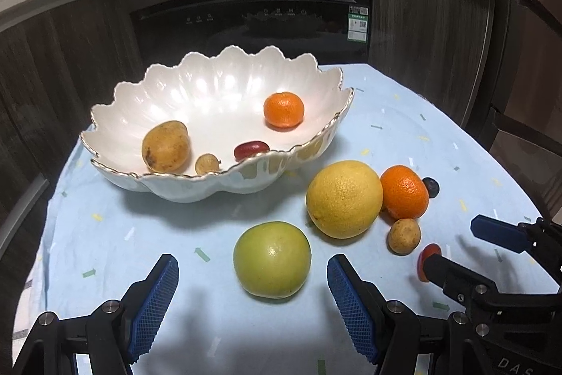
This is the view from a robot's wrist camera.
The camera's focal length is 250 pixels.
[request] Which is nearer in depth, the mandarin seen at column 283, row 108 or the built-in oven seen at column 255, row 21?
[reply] the mandarin
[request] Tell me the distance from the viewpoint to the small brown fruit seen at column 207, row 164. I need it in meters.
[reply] ~0.206 meters
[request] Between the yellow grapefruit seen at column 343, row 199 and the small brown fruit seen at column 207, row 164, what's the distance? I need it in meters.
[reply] ~0.115 meters
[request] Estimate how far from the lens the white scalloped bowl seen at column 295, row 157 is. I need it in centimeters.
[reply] ~16.7 centimeters
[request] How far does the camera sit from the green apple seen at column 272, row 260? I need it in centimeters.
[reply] ~12.8 centimeters
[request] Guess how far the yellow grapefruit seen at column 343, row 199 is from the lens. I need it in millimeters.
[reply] ~147 millimeters
